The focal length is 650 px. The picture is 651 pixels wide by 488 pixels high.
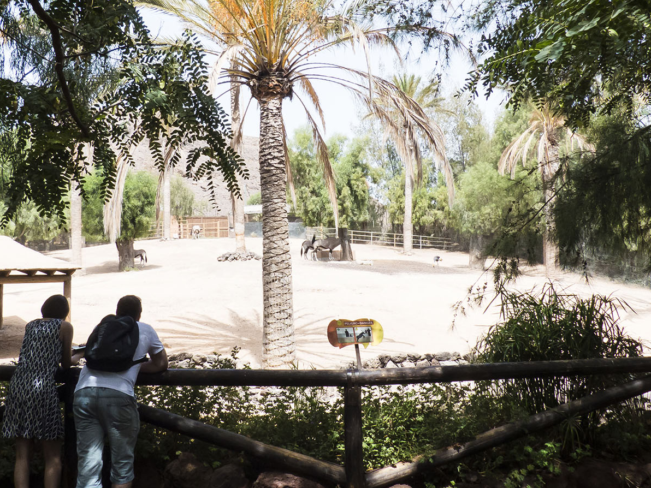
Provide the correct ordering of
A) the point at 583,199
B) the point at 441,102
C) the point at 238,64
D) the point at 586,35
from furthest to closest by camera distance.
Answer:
the point at 441,102
the point at 238,64
the point at 583,199
the point at 586,35

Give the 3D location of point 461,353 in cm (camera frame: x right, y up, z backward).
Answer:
(248, -201, -1203)

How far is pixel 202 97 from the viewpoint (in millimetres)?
4348

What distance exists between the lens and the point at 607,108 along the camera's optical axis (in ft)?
19.4

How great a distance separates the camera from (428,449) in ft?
13.5

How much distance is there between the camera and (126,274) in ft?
75.9

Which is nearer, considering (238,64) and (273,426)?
(273,426)

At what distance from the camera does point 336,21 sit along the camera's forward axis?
1096 cm

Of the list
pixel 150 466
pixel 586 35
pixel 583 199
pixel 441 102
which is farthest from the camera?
pixel 441 102

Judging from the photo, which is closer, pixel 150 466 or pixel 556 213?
pixel 150 466

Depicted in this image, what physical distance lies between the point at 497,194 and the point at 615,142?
21958 mm

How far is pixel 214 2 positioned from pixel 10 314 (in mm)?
10639

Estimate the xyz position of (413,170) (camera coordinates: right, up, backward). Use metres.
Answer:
(1.69, 1.43, -12.68)

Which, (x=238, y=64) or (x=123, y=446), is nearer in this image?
(x=123, y=446)

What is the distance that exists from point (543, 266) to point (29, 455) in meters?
27.5

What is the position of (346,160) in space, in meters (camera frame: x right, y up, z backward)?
(1.17, 4.81, -37.48)

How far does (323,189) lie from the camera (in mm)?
38411

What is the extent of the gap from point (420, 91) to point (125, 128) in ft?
91.6

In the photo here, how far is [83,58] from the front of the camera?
5204 millimetres

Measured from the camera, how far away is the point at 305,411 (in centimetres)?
463

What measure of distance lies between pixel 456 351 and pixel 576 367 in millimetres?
8007

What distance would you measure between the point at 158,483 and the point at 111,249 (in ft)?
109

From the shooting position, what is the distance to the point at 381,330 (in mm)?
5063
